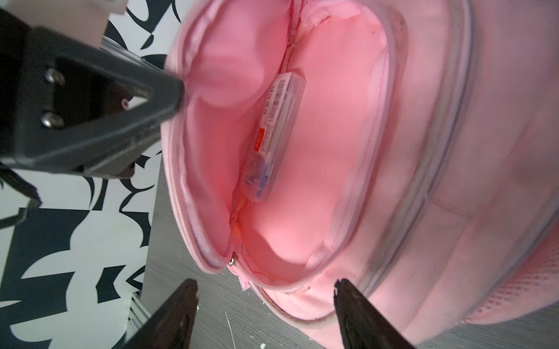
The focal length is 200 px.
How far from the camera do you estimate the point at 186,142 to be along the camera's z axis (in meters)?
0.109

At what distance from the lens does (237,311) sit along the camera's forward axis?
36.1 cm

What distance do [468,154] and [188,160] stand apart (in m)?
0.145

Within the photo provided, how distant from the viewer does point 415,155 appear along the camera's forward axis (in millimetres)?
104

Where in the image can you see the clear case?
(274, 136)

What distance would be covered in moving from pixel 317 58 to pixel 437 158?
0.117 metres

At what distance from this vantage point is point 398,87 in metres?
0.111

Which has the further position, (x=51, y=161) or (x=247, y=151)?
(x=247, y=151)

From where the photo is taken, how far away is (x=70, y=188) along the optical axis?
536 mm

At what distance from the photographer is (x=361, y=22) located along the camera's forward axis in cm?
13.7

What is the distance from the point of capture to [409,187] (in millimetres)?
105

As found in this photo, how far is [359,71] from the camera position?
140 mm

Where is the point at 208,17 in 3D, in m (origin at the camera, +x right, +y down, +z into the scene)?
(-0.033, -0.081, 0.107)

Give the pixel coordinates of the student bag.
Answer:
[453, 151]

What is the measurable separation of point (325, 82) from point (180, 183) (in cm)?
13.3

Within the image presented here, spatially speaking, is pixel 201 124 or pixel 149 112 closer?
pixel 149 112

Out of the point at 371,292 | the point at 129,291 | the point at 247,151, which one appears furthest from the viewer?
the point at 129,291

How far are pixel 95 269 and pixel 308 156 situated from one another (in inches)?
29.04

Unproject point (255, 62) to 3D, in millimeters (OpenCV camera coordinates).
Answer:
(-10, -78, 144)
